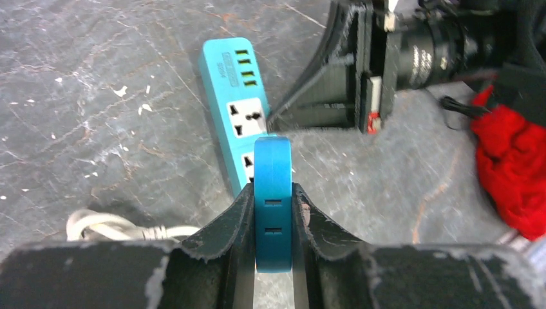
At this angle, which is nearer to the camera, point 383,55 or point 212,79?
point 383,55

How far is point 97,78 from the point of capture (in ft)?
0.80

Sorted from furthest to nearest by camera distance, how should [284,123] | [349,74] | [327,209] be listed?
[327,209] > [284,123] > [349,74]

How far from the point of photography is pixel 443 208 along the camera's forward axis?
0.40m

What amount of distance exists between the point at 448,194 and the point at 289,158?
1.234 feet

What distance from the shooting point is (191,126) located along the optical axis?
27.0cm

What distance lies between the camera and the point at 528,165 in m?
0.41

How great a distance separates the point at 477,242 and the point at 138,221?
464 mm

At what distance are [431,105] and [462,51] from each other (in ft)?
0.73

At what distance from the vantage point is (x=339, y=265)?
33 millimetres

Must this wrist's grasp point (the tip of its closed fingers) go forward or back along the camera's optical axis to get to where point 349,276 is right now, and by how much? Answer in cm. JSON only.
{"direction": "back", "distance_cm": 11.6}

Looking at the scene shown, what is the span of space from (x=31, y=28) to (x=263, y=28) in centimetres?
20.9

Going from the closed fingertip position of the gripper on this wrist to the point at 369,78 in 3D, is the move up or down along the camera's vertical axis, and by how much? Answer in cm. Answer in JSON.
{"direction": "up", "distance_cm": 7.6}

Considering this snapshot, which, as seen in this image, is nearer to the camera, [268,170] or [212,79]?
[268,170]

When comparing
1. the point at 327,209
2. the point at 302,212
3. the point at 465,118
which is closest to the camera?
the point at 302,212

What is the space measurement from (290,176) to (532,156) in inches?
18.72

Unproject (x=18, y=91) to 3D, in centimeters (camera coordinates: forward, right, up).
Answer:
(22.0, -20.6, 5.1)

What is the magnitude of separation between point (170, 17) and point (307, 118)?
17.0 centimetres

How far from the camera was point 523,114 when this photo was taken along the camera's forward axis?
7.48 inches

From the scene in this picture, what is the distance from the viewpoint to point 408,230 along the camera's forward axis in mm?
364

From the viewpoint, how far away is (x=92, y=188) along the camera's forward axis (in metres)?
0.23

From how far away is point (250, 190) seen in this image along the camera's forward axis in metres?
0.13

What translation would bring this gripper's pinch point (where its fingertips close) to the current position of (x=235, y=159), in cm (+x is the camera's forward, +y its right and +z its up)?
(10.3, -3.6, 1.5)

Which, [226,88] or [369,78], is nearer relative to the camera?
[369,78]

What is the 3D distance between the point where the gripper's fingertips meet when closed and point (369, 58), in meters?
0.13

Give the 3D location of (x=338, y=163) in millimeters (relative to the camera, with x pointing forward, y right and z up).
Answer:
(332, 73, -9)

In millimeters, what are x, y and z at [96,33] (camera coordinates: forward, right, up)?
(246, -162, 109)
